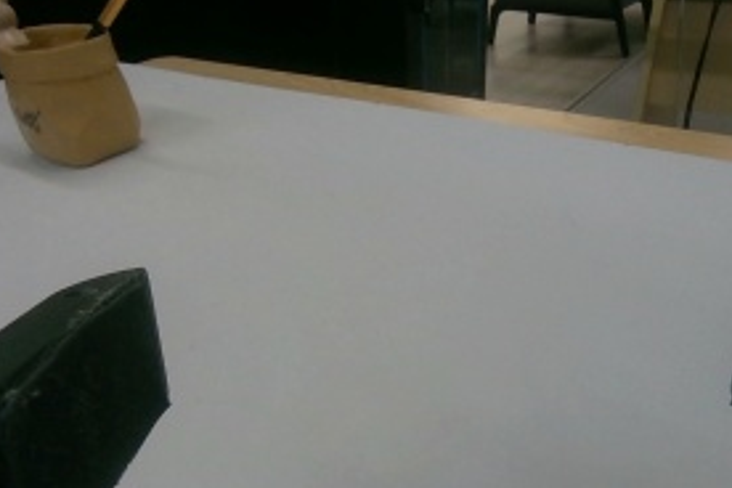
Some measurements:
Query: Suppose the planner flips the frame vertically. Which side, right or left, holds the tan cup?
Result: left
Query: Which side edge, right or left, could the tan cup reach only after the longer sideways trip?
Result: right
